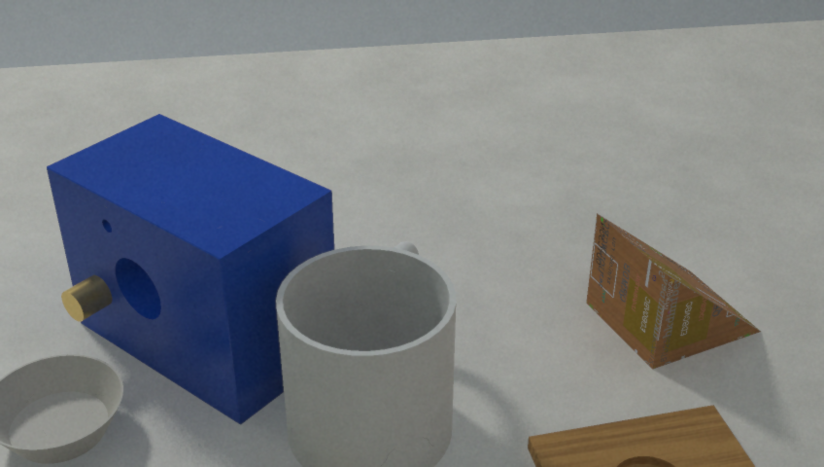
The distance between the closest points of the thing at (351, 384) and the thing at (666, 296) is 10.0 cm.
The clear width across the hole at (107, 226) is 0.7 cm.
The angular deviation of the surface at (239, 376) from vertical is 0 degrees.
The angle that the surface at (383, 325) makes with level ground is 90 degrees.
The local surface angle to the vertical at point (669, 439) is 90 degrees.
